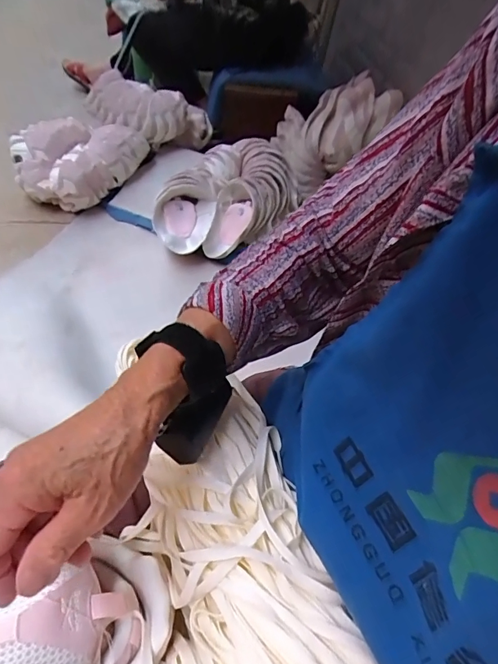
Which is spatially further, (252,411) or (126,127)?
(126,127)

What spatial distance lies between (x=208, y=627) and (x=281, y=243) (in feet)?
0.911

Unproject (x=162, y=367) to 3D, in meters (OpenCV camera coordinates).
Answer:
(-0.054, 0.022, 0.261)

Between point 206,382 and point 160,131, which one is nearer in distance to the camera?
point 206,382

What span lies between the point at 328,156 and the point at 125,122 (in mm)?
676

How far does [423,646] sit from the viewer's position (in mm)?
221

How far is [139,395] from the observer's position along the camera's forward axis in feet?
0.816

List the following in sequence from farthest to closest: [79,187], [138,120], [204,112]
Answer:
1. [204,112]
2. [138,120]
3. [79,187]

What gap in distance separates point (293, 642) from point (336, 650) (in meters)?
0.027

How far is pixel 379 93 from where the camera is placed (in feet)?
3.748

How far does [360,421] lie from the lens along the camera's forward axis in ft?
0.894

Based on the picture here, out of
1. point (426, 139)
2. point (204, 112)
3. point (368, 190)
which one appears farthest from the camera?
point (204, 112)

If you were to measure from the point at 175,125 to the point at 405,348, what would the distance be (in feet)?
4.640

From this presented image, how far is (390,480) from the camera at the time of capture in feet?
0.839

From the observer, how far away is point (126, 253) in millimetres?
1206

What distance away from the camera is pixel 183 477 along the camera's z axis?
331 mm

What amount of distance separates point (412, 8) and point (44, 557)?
1.404 metres

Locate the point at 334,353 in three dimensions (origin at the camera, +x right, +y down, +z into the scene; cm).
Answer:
(6.1, 1.5, 30.1)

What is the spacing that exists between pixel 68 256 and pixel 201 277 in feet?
1.196

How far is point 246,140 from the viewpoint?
1.238 m

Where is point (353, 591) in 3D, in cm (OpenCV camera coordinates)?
(6.2, 15.5, 25.1)

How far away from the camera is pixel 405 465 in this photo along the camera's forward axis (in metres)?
0.250

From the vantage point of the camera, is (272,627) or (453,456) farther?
(272,627)
